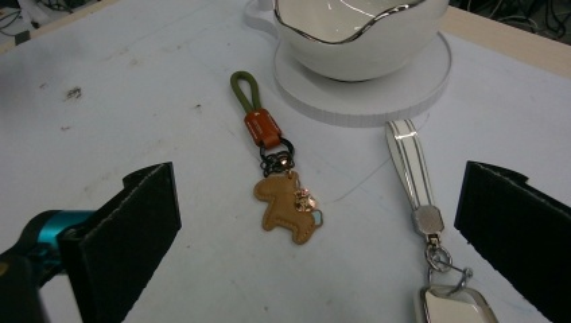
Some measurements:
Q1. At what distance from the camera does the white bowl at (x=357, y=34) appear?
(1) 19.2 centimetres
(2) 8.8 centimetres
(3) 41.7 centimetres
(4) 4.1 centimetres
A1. 1

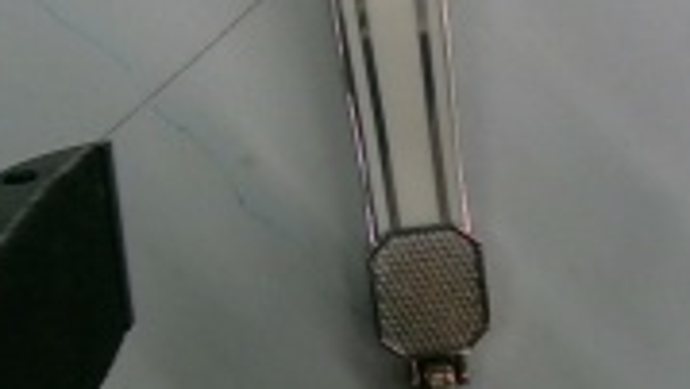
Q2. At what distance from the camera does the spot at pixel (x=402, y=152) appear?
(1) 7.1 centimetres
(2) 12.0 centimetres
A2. 2

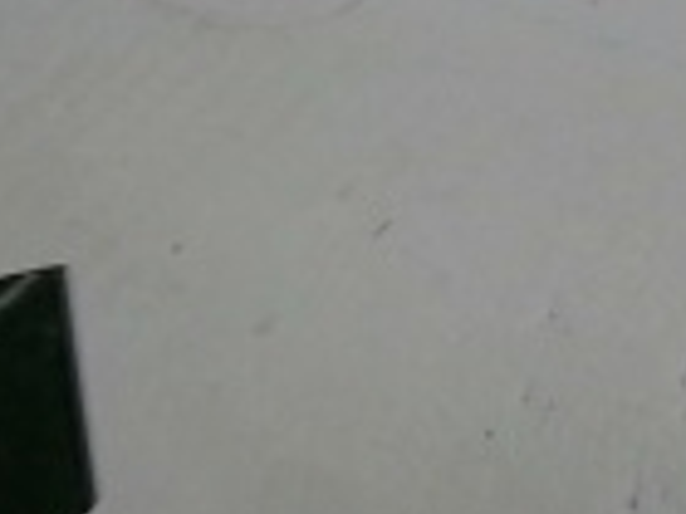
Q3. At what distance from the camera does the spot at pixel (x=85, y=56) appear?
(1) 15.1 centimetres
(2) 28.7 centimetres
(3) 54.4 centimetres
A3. 2

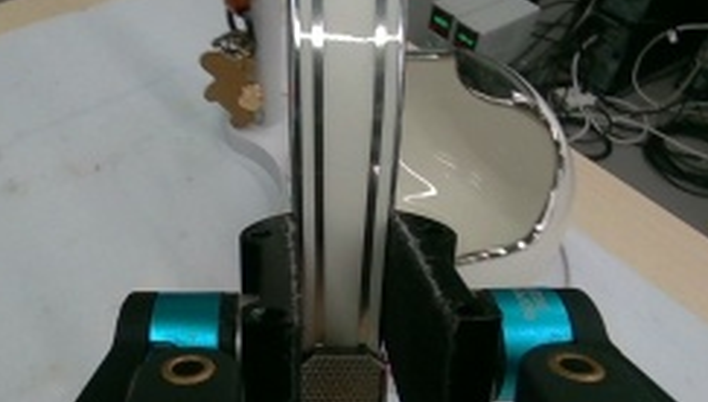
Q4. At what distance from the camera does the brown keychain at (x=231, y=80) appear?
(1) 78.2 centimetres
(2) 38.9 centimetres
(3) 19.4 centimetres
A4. 2

